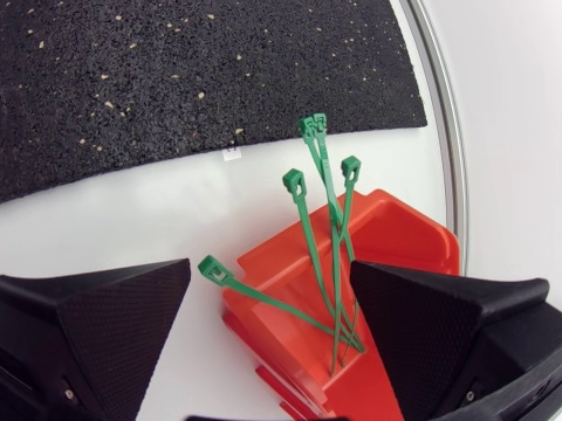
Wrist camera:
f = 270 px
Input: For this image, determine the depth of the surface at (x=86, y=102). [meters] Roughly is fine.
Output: Approximately 0.12 m.
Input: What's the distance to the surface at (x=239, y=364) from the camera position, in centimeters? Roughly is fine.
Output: 21 cm or so.
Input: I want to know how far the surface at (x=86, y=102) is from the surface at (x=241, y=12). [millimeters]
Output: 145 mm
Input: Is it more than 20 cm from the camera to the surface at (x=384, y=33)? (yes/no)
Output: Yes
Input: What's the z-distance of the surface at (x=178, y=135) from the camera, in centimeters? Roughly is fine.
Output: It's roughly 16 cm from the lens.
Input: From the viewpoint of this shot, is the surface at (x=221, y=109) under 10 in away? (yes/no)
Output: Yes
